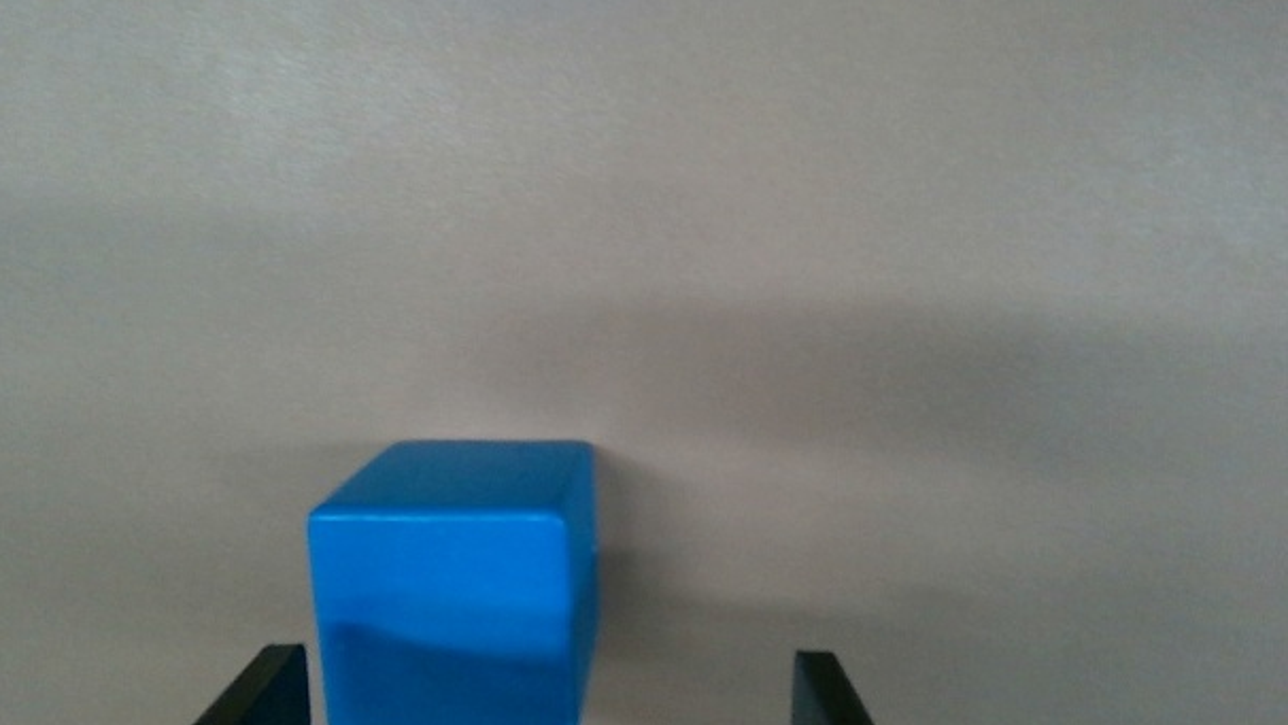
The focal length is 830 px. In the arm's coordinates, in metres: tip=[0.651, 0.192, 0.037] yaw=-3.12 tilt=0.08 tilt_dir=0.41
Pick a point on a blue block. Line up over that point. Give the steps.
Blue block: at (453, 560)
Going straight down, the gripper lands at: (559, 670)
Offset right in the image ≈ -0.017 m
Offset up in the image ≈ 0.027 m
Image right, in the arm's axes = (cos(yaw), sin(yaw)) = (cos(-3.12), sin(-3.12)) = (-1.000, -0.022)
Image up, in the arm's axes = (-sin(yaw), cos(yaw)) = (0.022, -1.000)
Move = offset right × image right + offset up × image up = -0.017 × (-1.000, -0.022) + 0.027 × (0.022, -1.000) = (0.018, -0.027) m
Goal = tip + move = (0.651, 0.192) + (0.018, -0.027) = (0.669, 0.165) m
Length of the move = √(0.018² + (-0.027)²) = 0.032 m
Lined up before the move (within 0.02 m)? 0.032 ≥ 0.02, so no
